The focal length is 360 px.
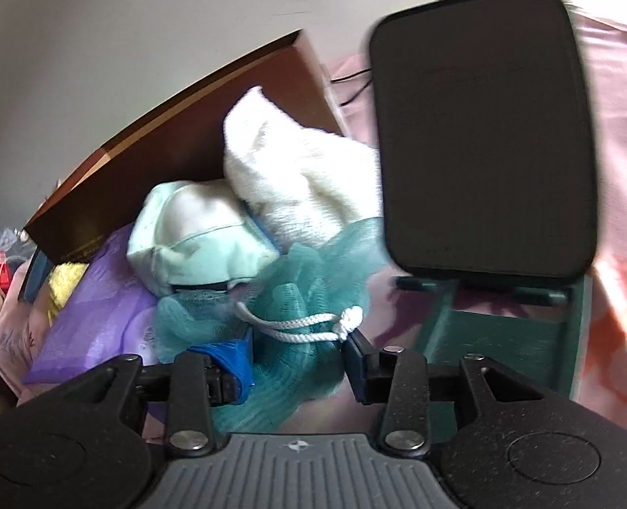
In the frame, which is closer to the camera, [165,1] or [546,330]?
[546,330]

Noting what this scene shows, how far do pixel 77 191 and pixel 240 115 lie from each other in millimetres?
155

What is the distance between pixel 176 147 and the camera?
238 millimetres

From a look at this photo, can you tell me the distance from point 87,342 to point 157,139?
148 millimetres

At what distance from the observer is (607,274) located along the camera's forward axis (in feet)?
0.400

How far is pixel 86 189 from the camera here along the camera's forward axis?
0.821 feet

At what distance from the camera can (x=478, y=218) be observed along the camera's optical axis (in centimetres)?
9.5

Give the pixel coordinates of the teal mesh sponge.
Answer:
(299, 311)

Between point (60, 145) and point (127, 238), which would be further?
point (60, 145)

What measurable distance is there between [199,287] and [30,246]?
839 mm

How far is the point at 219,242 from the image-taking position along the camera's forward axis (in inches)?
6.95

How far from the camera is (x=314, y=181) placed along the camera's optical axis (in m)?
0.206

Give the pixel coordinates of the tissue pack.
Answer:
[98,317]

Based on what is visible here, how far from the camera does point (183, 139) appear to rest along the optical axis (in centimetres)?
23.5

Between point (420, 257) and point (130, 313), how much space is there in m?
0.140

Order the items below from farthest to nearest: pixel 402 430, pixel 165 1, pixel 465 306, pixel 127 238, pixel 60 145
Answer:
pixel 60 145 > pixel 165 1 > pixel 127 238 > pixel 465 306 > pixel 402 430

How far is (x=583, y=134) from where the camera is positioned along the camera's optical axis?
7.1 cm

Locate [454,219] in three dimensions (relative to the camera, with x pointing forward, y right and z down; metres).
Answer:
(0.100, 0.041, -0.010)

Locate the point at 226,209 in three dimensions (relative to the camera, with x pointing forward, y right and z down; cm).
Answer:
(19.9, -4.8, -2.5)
